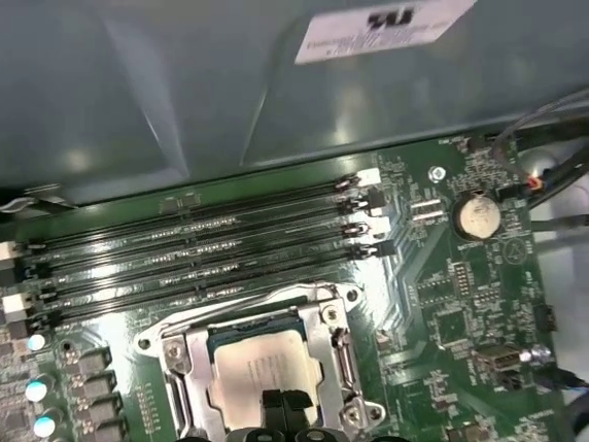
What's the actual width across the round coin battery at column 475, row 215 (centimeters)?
Looks like 2.3 cm.
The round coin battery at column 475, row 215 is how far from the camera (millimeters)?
I'd say 187 mm.
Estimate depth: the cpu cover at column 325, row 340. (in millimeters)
It's roughly 178 mm from the lens.
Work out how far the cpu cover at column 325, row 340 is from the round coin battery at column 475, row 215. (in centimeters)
Somewhere around 9.0 cm.
